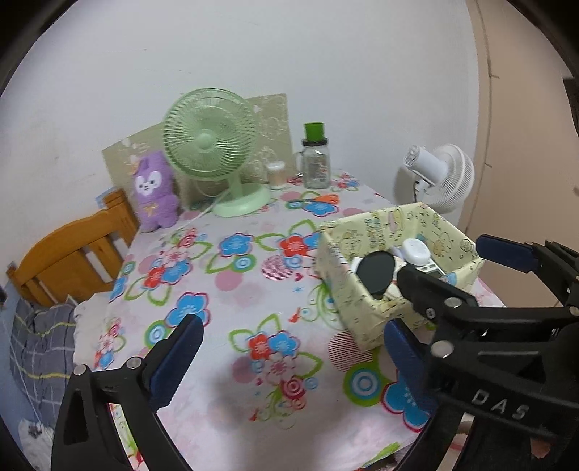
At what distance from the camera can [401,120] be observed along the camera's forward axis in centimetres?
67.7

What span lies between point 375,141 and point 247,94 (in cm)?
48.3

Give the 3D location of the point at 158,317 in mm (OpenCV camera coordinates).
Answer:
(-228, 109, 320)

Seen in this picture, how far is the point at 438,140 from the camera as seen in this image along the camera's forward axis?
30.24 inches

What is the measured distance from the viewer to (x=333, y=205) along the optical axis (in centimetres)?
52.7

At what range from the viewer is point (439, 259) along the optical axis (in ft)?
0.981

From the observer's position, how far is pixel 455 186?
587 mm

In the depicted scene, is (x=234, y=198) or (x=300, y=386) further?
(x=234, y=198)

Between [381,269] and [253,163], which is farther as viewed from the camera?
[253,163]

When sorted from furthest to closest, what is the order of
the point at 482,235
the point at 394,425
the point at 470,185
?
the point at 470,185, the point at 394,425, the point at 482,235

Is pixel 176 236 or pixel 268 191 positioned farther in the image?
pixel 268 191

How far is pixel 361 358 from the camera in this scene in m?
0.241

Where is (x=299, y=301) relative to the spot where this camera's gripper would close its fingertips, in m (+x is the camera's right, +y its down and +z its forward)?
(0.010, 0.036, 0.193)

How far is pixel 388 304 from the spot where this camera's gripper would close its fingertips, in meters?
0.103

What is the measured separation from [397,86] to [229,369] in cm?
95.8

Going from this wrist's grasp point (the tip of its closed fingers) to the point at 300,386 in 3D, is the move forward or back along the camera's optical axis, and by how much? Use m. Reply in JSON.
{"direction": "forward", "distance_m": 0.095}

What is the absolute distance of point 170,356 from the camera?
75 mm

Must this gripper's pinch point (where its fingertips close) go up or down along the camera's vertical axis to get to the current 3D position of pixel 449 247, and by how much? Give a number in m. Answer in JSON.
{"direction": "up", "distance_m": 0.044}

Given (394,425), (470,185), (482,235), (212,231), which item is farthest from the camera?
(470,185)

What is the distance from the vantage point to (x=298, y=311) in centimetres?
31.0

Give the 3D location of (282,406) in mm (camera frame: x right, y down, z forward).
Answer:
(-11, 172, 207)

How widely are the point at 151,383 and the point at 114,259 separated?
81.2 cm

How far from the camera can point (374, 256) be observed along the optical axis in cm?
28.7

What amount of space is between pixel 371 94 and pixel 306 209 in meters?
0.509

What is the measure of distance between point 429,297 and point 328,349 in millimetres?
201

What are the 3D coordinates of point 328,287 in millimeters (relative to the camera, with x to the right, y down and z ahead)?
(51, 47, 306)

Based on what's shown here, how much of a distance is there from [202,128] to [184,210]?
0.324 m
